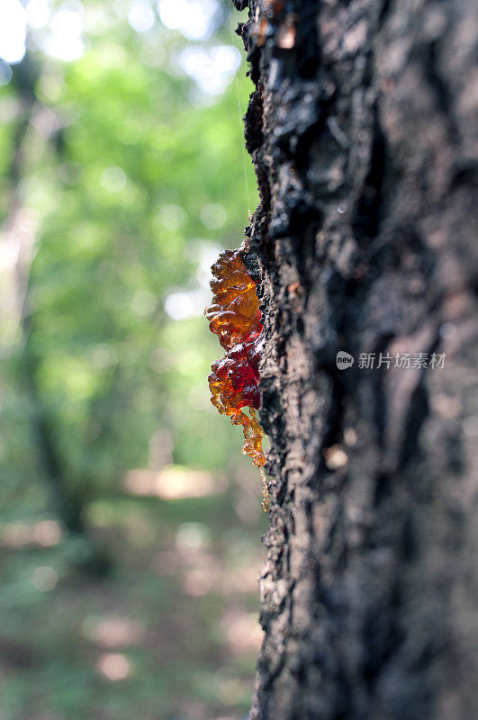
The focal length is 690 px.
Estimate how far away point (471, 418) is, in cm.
11.9
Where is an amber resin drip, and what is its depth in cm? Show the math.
Position in the image: (239, 352)
Edge pixels: (228, 251), (264, 508)
Size in the image = √((264 - 228)² + (508 - 251)²) = 260 px
Real size ≈ 7.0 cm
Depth = focal length × real size / size in the image = 690 × 7.0 / 260 = 18.6 cm
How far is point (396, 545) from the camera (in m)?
0.124
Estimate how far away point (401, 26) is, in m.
0.123
